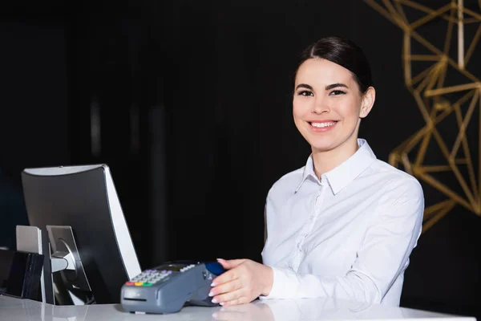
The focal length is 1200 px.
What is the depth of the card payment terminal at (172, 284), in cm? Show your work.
Edges: (120, 289), (211, 287)
Real size ≈ 14.5 cm
Size in the image = sqrt((211 - 120)^2 + (289 - 287)^2) = 91 px
Distance = focal length * real size / size in the image = 1200 * 14.5 / 91 = 191.2 cm
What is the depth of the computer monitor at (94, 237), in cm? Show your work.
Edges: (60, 166), (103, 303)
Real size ≈ 26.5 cm
Size in the image = sqrt((103 - 60)^2 + (303 - 166)^2) = 144 px
Distance = focal length * real size / size in the image = 1200 * 26.5 / 144 = 220.8 cm
